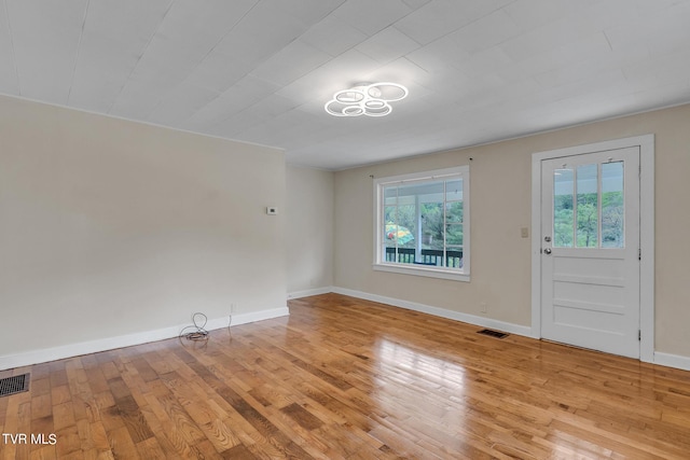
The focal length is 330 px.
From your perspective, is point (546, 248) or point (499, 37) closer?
point (499, 37)

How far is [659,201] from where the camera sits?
3.19 metres

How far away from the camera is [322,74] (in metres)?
2.52

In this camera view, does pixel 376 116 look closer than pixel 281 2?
No

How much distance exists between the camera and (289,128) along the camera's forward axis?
3.91 meters

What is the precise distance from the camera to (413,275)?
17.5 ft

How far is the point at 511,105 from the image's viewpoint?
10.2ft

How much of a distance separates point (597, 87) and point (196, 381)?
4.15m

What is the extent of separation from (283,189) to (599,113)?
12.9 ft

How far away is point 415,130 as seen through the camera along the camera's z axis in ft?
12.9

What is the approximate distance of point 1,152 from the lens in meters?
3.00

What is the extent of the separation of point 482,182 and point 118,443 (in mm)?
4570

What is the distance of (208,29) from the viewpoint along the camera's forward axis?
1974 millimetres

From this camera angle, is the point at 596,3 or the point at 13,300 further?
the point at 13,300

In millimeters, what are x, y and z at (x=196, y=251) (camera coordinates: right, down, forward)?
(-1861, 271, 4133)

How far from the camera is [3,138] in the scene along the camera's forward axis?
3.02 meters

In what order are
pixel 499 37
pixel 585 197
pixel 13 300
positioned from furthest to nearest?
1. pixel 585 197
2. pixel 13 300
3. pixel 499 37

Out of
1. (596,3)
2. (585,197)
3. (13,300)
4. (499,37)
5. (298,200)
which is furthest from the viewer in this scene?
(298,200)

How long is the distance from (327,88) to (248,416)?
2.58 metres

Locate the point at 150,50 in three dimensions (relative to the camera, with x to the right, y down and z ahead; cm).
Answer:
(-130, -121, 221)

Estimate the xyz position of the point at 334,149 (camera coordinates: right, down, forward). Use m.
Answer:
(-0.15, -1.20, 4.88)

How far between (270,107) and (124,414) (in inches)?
109

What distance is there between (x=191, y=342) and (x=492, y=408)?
10.4 ft
